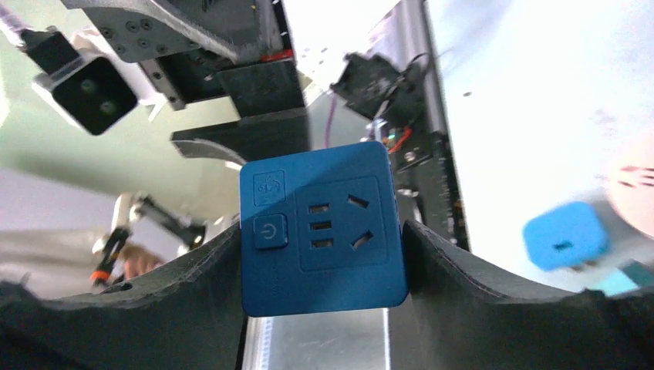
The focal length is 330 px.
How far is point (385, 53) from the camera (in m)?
0.69
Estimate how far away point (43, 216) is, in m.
1.58
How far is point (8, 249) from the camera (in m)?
0.85
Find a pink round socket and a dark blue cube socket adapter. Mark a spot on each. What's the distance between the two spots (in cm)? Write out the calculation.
Pink round socket: pixel (630, 186), depth ~ 27.3 cm
Dark blue cube socket adapter: pixel (321, 247), depth ~ 11.6 cm
Gap in the image plane ~ 25.4 cm
Depth gap = 27.3 - 11.6 = 15.7 cm
Distance = sqrt(gap in the image plane**2 + depth gap**2) = sqrt(25.4**2 + 15.7**2) = 29.9 cm
